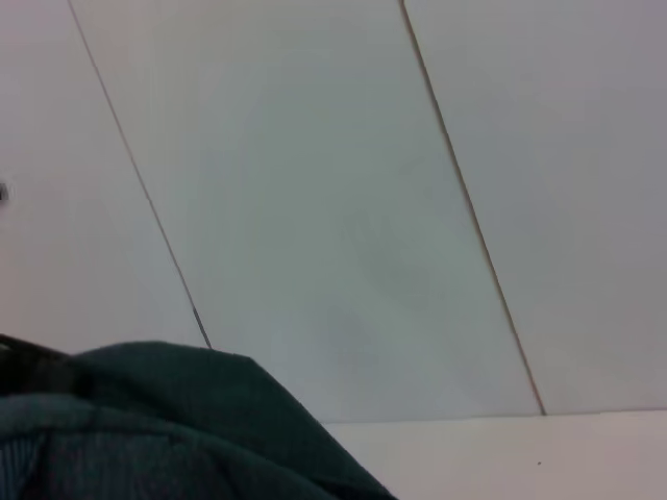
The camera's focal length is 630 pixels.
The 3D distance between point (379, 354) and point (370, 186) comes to 16 centimetres.
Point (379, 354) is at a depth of 58 centimetres.
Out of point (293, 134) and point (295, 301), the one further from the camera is point (295, 301).
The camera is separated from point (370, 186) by 50 centimetres.
